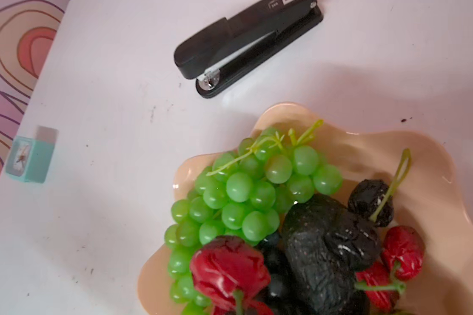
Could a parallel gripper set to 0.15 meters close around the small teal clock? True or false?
true
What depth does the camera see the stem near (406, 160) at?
around 0.173 meters
